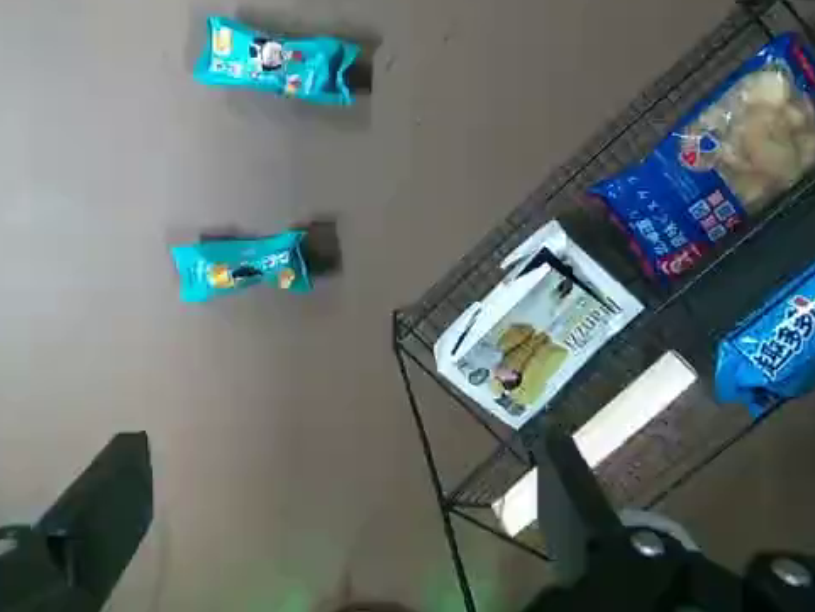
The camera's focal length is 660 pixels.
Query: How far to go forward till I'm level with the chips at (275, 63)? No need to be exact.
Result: Around 38 centimeters
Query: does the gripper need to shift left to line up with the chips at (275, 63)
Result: Yes
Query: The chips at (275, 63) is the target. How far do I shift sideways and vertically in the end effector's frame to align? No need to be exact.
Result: 8 centimeters left / 13 centimeters up
